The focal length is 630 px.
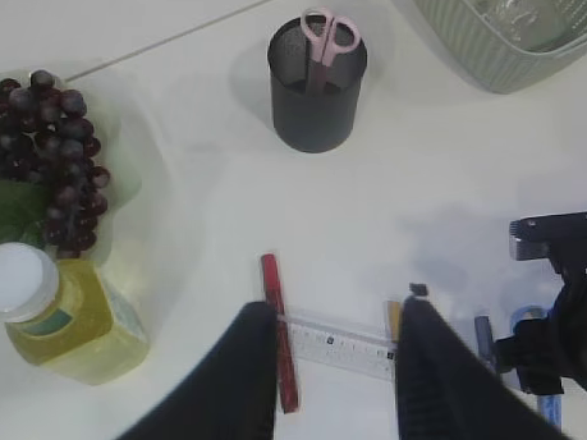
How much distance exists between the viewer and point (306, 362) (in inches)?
20.85

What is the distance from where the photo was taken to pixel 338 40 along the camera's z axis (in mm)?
535

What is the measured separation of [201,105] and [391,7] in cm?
23.3

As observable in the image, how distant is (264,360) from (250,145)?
510 mm

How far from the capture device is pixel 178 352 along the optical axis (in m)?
0.53

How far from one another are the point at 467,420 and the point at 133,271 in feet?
1.66

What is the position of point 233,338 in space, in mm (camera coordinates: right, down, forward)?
(-10, 19, 103)

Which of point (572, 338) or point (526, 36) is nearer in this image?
point (572, 338)

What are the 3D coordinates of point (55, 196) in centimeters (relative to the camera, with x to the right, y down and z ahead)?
(-19.2, -2.0, 52.3)

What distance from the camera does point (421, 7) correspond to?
64.9cm

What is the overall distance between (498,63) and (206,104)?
28.2cm

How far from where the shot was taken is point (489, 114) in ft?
2.02

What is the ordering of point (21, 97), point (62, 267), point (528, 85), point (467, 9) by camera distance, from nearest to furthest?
1. point (62, 267)
2. point (21, 97)
3. point (467, 9)
4. point (528, 85)

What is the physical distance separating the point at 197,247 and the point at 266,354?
469 millimetres

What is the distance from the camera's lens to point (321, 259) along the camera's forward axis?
0.56 metres

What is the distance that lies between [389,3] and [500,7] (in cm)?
11.8

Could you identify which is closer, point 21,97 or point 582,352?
point 582,352

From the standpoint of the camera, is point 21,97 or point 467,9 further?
point 467,9

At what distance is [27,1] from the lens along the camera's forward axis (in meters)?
0.66

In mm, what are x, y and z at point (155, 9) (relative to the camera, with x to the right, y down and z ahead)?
(-144, -220, 657)

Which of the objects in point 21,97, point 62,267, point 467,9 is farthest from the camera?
point 467,9

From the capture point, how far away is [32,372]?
52.9cm

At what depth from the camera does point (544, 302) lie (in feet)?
1.80
